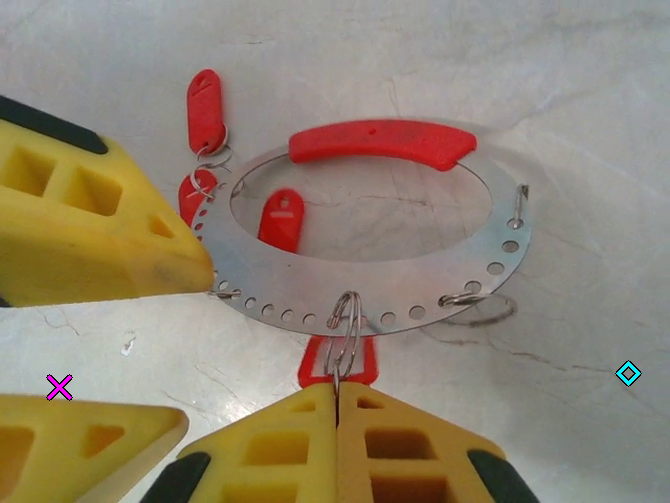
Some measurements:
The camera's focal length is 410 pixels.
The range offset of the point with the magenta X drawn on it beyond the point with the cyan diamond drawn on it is 9.3 centimeters.
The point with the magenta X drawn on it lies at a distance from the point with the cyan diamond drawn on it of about 25.7 centimeters.
